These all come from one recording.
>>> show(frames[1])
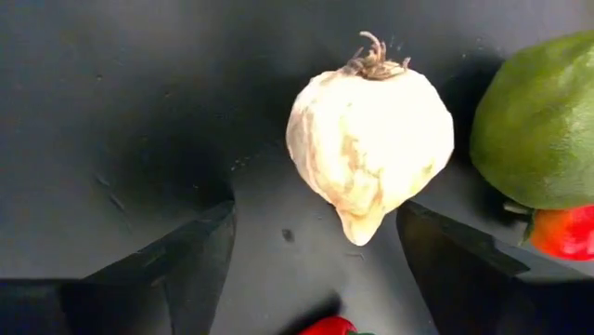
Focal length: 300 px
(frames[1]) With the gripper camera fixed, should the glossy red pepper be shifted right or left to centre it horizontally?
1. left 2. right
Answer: 1. left
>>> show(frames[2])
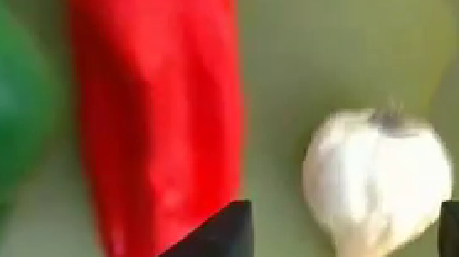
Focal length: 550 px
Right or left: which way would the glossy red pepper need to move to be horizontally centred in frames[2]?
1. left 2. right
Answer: 2. right
